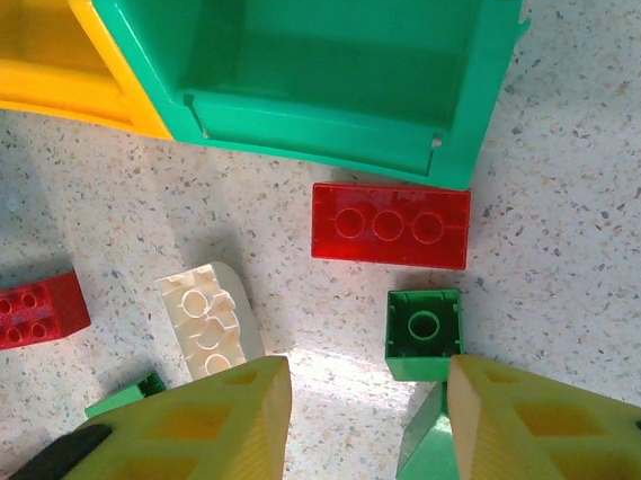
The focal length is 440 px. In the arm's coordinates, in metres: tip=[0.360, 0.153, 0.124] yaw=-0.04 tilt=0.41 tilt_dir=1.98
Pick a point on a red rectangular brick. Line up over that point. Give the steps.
Red rectangular brick: at (391, 224)
Where the gripper would land: (412, 266)
Error right in the image ≈ -0.007 m
Error up in the image ≈ 0.022 m
Image right, in the arm's axes = (cos(yaw), sin(yaw)) = (cos(-0.04), sin(-0.04)) = (0.999, -0.040)
Image up, in the arm's axes = (-sin(yaw), cos(yaw)) = (0.040, 0.999)
Move = error right × image right + error up × image up = -0.007 × (0.999, -0.040) + 0.022 × (0.040, 0.999) = (-0.006, 0.022) m
New position = tip + move = (0.360, 0.153) + (-0.006, 0.022) = (0.354, 0.175) m
Length of the move = √((-0.006)² + 0.022²) = 0.023 m
Lined up before the move (within 0.02 m)? 0.023 ≥ 0.02, so no
